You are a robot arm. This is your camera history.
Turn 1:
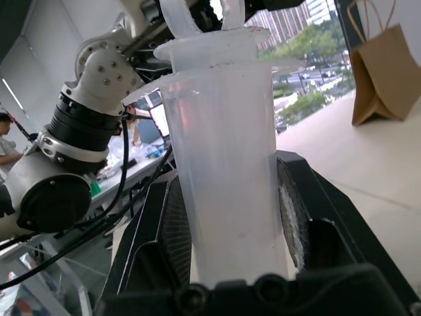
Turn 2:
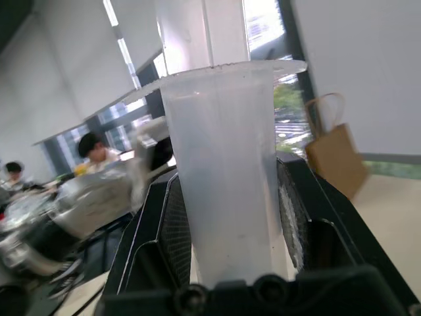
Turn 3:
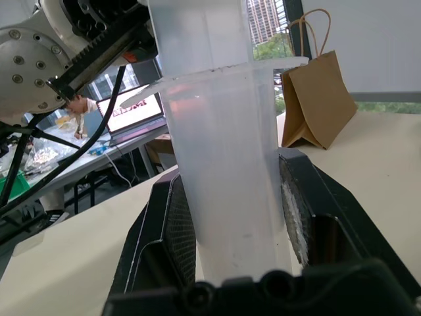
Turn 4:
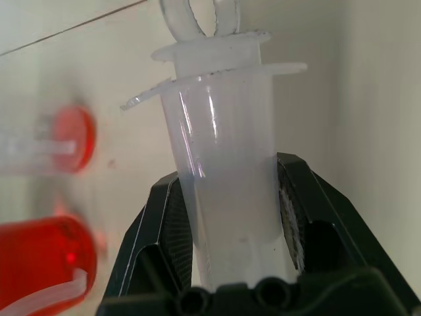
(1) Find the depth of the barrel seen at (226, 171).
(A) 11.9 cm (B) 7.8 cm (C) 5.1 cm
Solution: (B)
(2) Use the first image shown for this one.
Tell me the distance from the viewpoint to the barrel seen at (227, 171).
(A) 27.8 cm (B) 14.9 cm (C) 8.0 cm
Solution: (C)
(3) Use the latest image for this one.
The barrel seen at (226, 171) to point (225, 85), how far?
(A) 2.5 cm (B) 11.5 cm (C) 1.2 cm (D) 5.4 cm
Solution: (A)
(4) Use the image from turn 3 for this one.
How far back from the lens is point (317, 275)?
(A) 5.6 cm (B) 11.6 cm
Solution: (A)
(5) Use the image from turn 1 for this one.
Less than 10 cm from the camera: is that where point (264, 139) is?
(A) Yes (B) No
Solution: (A)
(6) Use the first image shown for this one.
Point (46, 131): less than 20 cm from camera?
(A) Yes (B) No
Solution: (B)
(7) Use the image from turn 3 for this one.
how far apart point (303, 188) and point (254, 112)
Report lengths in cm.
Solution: 2.7 cm
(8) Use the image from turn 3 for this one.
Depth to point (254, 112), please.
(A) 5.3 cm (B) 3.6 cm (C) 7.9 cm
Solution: (C)
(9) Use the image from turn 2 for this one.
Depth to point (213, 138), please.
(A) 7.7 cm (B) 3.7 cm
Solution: (A)
